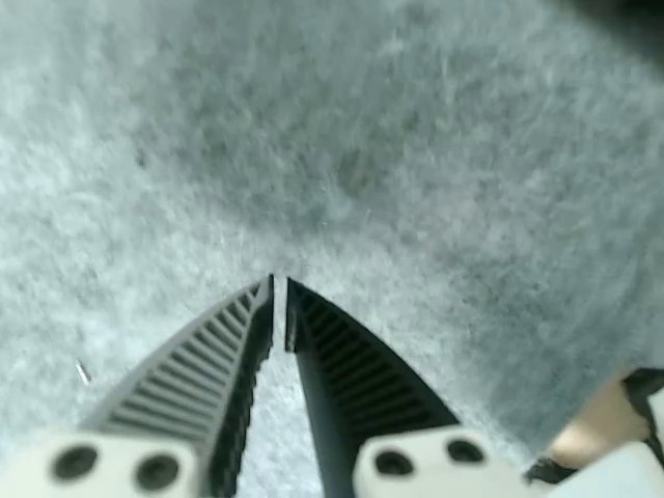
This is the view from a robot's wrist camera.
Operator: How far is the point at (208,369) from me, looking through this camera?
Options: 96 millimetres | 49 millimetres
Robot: 96 millimetres
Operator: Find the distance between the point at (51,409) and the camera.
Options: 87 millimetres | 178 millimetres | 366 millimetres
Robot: 178 millimetres
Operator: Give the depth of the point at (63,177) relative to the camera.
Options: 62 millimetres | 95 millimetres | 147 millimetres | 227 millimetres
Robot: 147 millimetres
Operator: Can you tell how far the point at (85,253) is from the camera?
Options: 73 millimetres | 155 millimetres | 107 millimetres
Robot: 155 millimetres
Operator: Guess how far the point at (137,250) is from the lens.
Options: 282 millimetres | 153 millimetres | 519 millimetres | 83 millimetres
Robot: 153 millimetres
